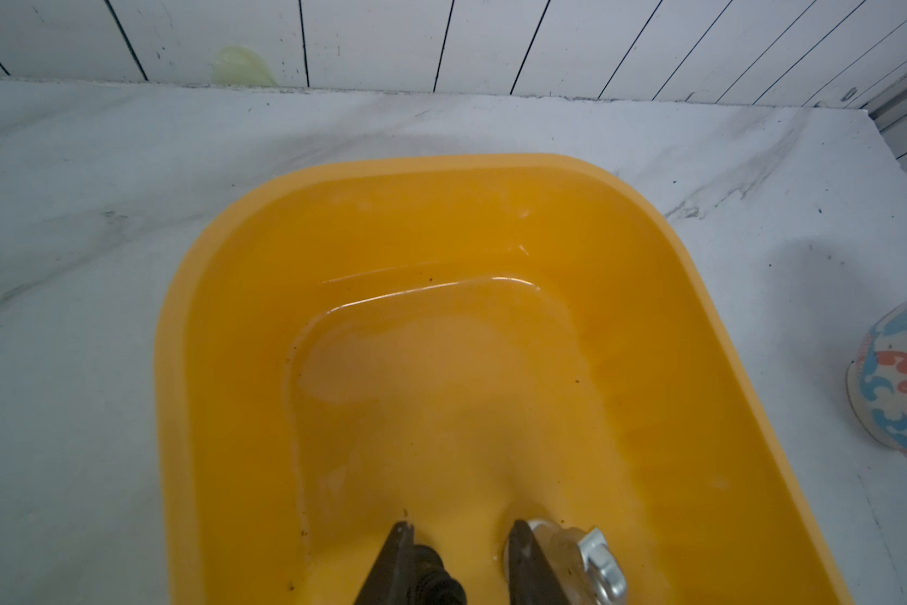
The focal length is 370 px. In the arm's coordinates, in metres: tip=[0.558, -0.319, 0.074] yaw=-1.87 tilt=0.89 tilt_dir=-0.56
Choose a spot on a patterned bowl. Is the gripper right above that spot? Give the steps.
Patterned bowl: pixel (881, 387)
Spot straight below the gripper: (416, 521)
Gap right in the picture ≈ 0.257 m
Gap up in the picture ≈ 0.058 m
Picture right, in the arm's axes = (cos(yaw), sin(yaw)) = (cos(-1.87), sin(-1.87)) = (-0.295, -0.956)
Picture up, in the arm's axes = (-sin(yaw), cos(yaw)) = (0.956, -0.295)
Move = gap right · picture right + gap up · picture up = 0.257 · (-0.295, -0.956) + 0.058 · (0.956, -0.295) = (-0.020, -0.263) m
New position = tip + move = (0.558, -0.319) + (-0.020, -0.263) = (0.538, -0.582) m
Length of the move = √((-0.020)² + (-0.263)²) = 0.264 m
Lined up (within 0.02 m)? 0.264 ≥ 0.02, so no
